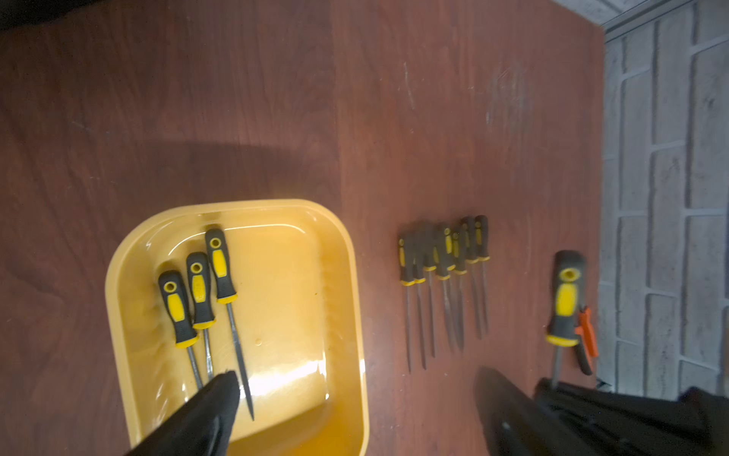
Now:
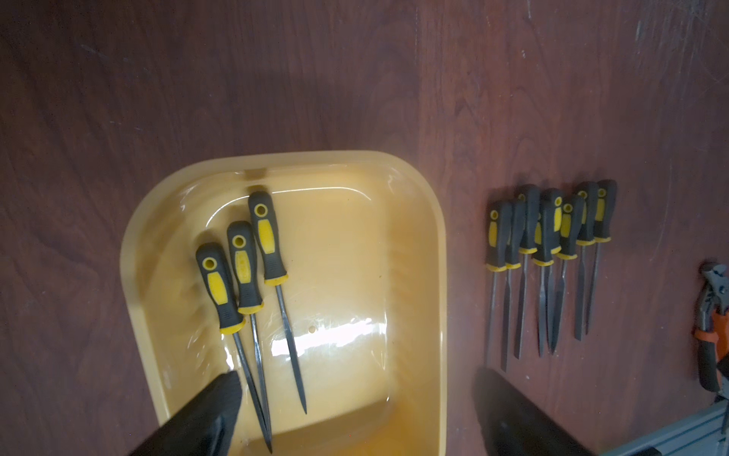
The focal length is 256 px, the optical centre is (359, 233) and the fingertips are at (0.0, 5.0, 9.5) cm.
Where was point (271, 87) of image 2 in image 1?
[226, 153]
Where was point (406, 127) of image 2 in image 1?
[331, 180]
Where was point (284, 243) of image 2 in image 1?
[234, 269]
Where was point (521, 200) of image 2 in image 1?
[420, 231]
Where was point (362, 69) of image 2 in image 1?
[296, 141]
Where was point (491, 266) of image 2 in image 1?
[404, 281]
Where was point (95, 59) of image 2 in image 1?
[83, 132]
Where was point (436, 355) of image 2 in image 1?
[357, 355]
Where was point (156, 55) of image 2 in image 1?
[133, 129]
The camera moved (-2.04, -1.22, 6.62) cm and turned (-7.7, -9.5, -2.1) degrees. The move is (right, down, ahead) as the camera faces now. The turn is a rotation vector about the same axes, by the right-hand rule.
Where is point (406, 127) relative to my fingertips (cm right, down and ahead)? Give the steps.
Same point in image 1: (331, 180)
Lens distortion: small
Without the rotation = (331, 180) rotated by (7.7, 9.5, 2.1) degrees = (376, 143)
Disparity in x = 376 - 406 = -30 px
Pixels from centre = 376 - 359 = 17 px
Depth = (focal length · move right - pixels from centre · move ahead) / disparity = (256 · (-2.04) - 17 · 6.62) / (-30) = (-522.24 - 112.54) / (-30) = -634.78 / (-30) = 21.2 cm
Right of the camera ≈ 3.9 cm
Down from the camera ≈ -8.2 cm
From the fingertips = (right, down, depth) - fingertips = (3.9, -8.2, 21.2) - (0.0, 5.0, 9.5) = (3.9, -13.2, 11.7) cm
Between the fingers? no
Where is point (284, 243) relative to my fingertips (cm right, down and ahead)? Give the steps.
Same point in image 1: (234, 269)
Lens distortion: small, but non-square pixels can throw off triangulation
Depth by eye ≈ 19.2 cm
Right of the camera = (x - centre x) · depth / focal length = (284 - 359) · 19.2 / 256 = -5.6 cm
Down from the camera = (y - centre y) · depth / focal length = (243 - 233) · 19.2 / 256 = 0.8 cm
From the fingertips = (right, down, depth) - fingertips = (-5.6, 0.8, 19.2) - (0.0, 5.0, 9.5) = (-5.6, -4.2, 9.7) cm
Between the fingers? no
